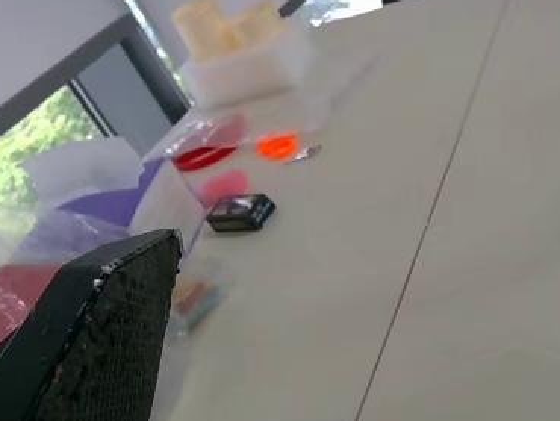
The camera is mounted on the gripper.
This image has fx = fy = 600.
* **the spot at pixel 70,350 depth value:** 0.065m
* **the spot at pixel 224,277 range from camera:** 0.393m
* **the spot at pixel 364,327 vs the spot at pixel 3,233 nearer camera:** The spot at pixel 364,327
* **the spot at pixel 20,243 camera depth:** 0.359m
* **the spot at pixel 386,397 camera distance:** 0.261m
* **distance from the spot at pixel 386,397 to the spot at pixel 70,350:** 0.218m
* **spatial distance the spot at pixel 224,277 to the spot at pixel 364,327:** 0.122m
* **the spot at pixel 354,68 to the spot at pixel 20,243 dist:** 0.351m
